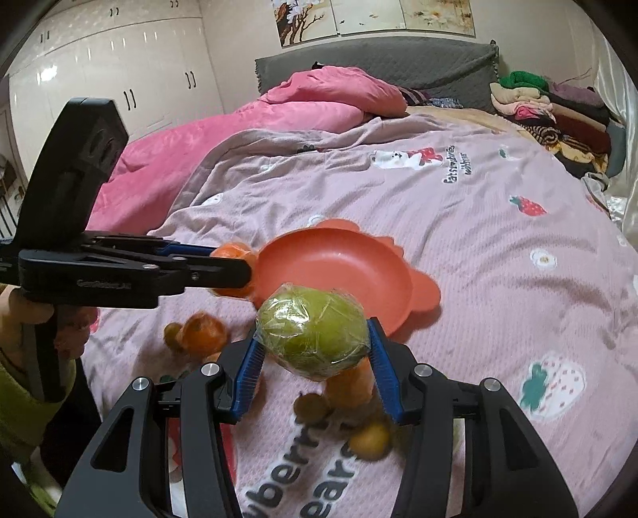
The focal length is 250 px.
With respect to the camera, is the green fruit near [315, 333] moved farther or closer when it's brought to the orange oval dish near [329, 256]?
farther
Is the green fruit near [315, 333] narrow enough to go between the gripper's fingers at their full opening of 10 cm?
yes
